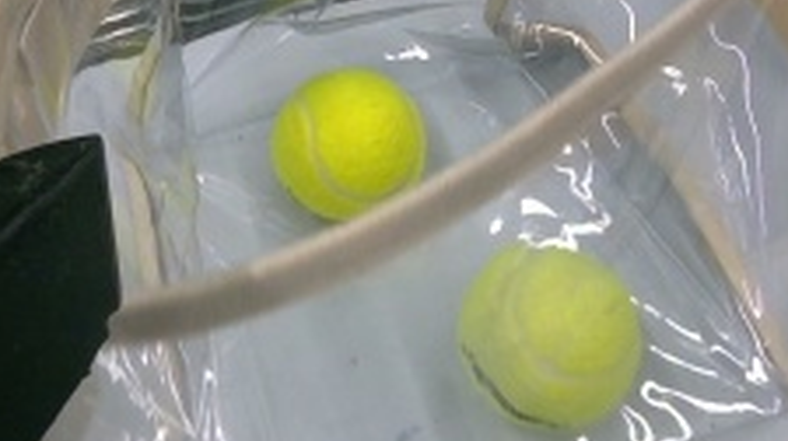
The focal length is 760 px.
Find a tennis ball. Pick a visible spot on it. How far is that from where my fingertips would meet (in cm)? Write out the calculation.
Where the fingertips would meet: at (479, 159), depth ≈ 11.2 cm
Tennis ball: at (548, 323), depth ≈ 26.0 cm
Ahead = object depth - fingertip depth = 26.0 - 11.2 = 14.8 cm
Right of the fingertips ≈ 3.5 cm
Down from the fingertips ≈ 6.5 cm
Total distance = √(ahead² + right² + down²) = √(14.8² + 3.5² + 6.5²) = 16.5 cm
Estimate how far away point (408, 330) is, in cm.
32.1
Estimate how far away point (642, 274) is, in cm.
33.5
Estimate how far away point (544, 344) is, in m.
0.258
